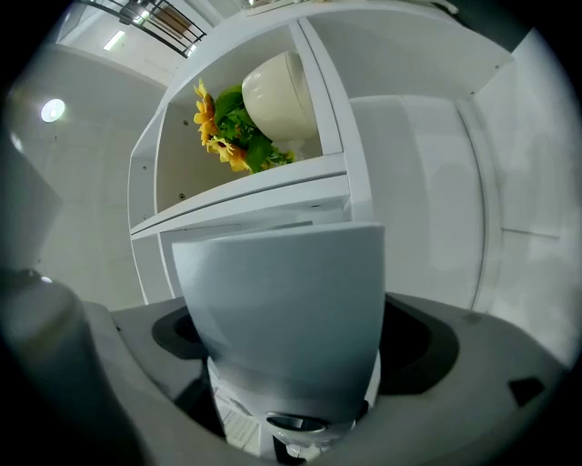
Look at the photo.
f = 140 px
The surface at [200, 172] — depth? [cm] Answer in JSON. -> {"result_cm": 29.1}
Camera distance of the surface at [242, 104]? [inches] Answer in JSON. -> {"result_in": 5.4}
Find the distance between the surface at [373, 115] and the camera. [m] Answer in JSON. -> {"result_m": 0.279}
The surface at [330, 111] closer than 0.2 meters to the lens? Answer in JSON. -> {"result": true}
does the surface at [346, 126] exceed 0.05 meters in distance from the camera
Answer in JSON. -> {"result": true}
